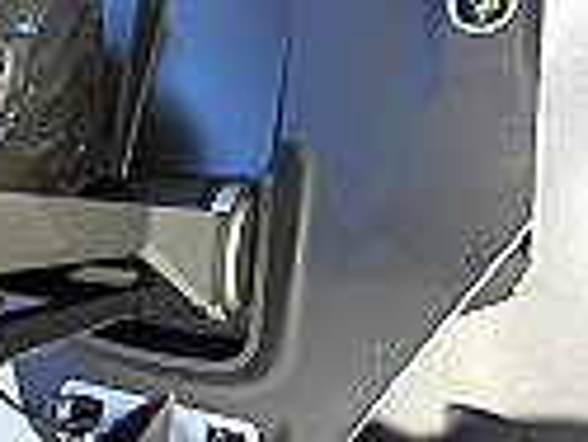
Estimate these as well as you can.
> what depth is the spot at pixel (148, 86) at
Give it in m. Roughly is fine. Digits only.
0.45
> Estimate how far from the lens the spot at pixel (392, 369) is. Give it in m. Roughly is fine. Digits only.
0.37
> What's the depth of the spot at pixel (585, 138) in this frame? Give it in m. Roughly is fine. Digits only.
0.61
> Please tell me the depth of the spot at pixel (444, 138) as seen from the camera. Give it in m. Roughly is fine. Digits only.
0.39
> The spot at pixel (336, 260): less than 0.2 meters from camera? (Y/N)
N
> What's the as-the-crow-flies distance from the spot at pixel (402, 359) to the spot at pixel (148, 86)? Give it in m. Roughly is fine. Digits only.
0.38
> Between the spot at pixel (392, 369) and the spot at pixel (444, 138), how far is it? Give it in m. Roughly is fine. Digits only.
0.21
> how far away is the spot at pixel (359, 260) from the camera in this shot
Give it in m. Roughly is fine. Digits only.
0.39
